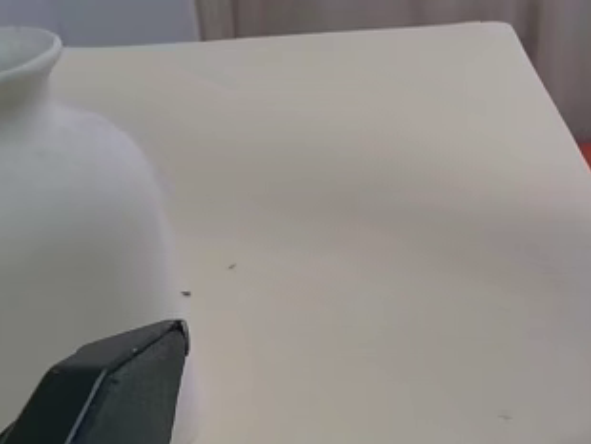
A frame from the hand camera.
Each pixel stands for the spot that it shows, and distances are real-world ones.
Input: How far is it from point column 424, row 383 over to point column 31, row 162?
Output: Point column 424, row 383 and point column 31, row 162 are 16.1 cm apart.
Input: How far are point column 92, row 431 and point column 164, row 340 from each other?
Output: Taking depth into account, point column 92, row 431 and point column 164, row 340 are 2.5 cm apart.
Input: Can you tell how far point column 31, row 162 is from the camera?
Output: Measured from the camera, point column 31, row 162 is 21.3 cm away.
